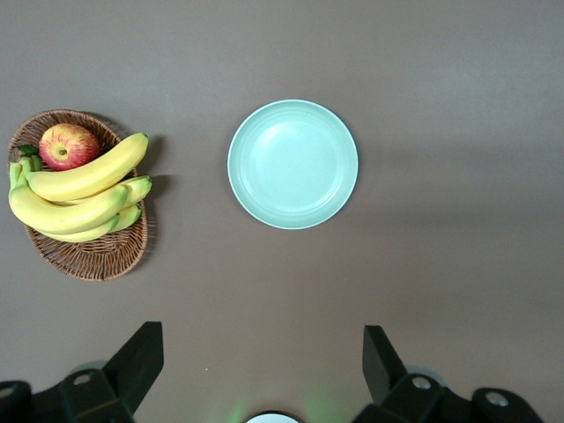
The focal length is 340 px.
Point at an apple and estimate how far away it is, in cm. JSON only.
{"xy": [67, 145], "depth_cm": 47.7}
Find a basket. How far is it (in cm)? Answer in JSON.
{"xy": [97, 256], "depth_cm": 58.7}
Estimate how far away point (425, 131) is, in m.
0.525
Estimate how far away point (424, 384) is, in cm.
10.3
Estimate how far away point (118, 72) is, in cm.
51.4
